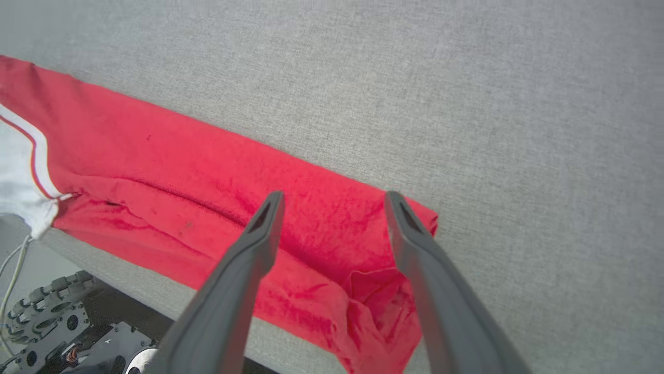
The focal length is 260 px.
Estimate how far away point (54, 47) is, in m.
0.281
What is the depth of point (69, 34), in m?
0.282
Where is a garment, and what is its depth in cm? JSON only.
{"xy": [182, 171], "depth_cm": 20.4}
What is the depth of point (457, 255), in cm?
16.9
